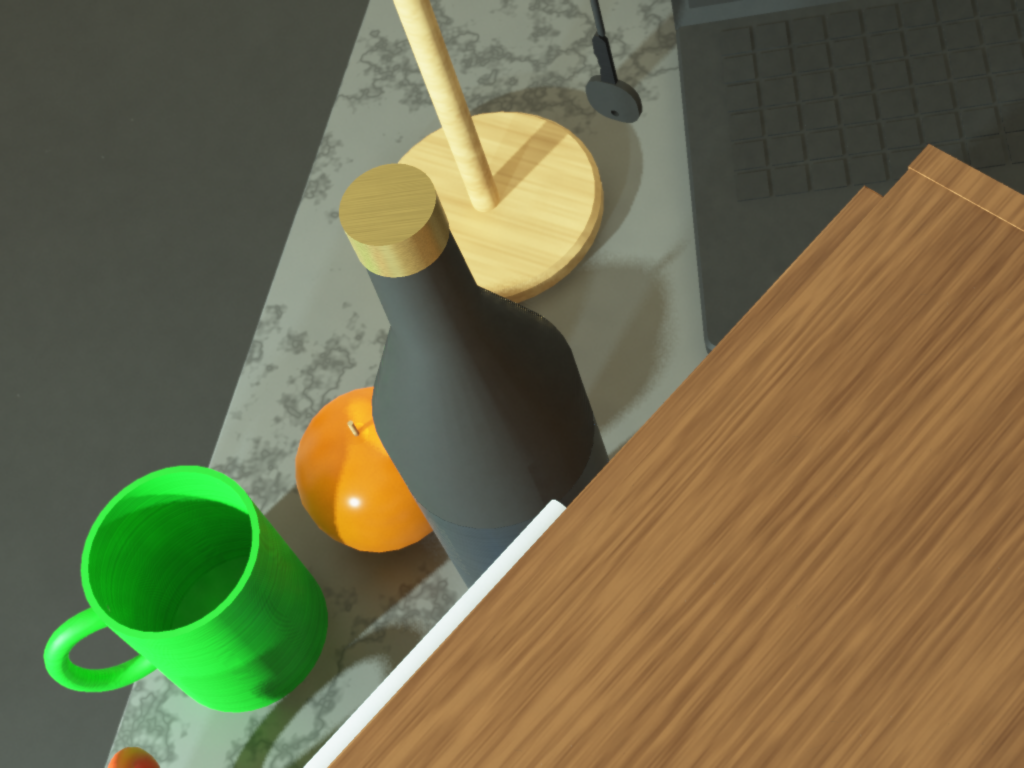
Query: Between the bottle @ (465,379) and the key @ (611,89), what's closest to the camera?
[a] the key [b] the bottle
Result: [b]
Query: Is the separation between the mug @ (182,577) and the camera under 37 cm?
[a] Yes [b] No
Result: [b]
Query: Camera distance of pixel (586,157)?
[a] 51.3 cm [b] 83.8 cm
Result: [b]
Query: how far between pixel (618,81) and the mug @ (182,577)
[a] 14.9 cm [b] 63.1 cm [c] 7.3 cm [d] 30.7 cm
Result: [d]
